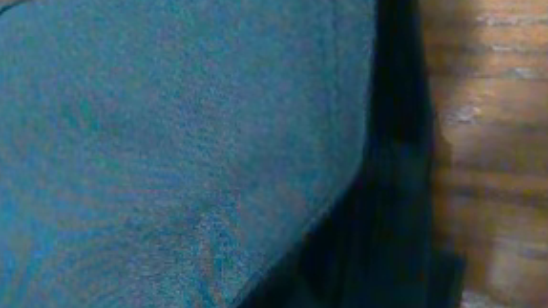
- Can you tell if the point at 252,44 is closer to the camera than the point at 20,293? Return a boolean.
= True
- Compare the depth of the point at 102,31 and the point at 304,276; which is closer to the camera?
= point at 304,276
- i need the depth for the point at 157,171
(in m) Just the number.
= 0.136
